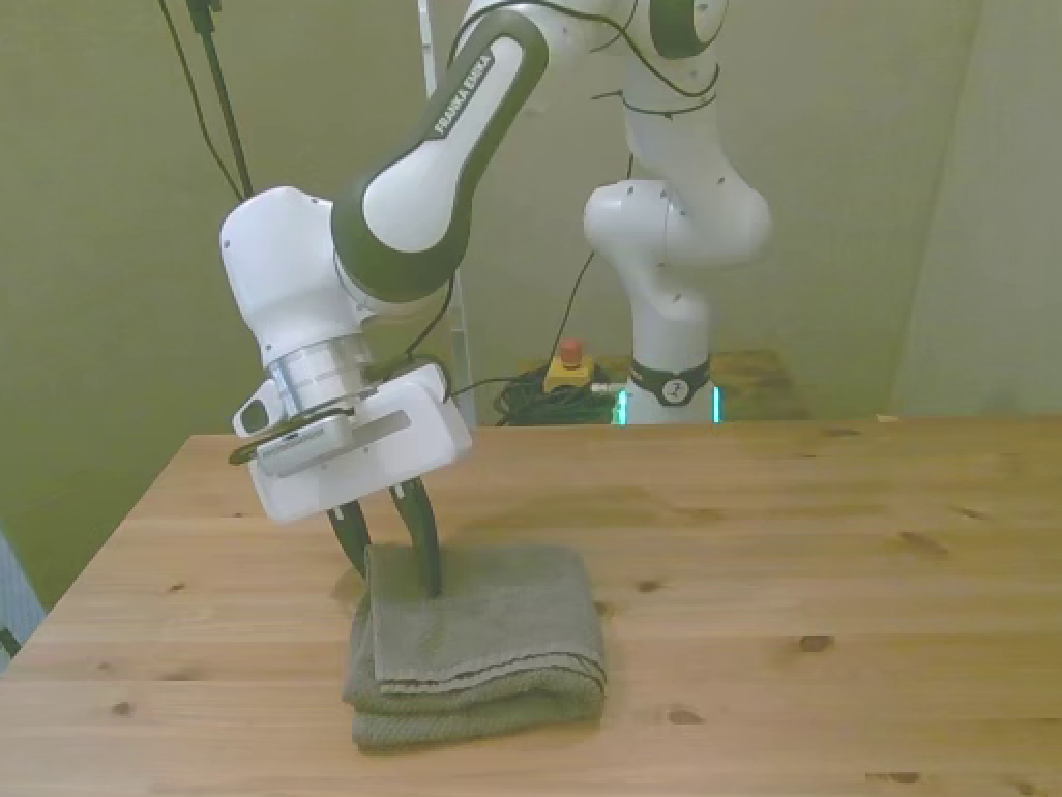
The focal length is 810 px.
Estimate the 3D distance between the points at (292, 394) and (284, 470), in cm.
8.3
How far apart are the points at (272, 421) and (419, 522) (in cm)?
14.6
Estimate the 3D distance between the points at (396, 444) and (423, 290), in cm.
12.5
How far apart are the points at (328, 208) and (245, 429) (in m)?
0.196
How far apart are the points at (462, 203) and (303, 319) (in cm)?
15.6
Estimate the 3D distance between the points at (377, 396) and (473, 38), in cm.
28.3
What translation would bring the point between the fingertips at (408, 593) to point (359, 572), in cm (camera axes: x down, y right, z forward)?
-1.8, -4.3, 0.0
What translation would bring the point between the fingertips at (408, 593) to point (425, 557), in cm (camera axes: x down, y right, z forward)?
-3.3, 1.8, -2.7
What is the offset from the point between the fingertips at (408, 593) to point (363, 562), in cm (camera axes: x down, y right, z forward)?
-2.7, -3.9, -0.3
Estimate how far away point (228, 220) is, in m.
0.636
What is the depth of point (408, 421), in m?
0.641
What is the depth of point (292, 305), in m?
0.633
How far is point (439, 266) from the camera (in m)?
0.589
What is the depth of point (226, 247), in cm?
63.6
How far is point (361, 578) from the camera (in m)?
0.700
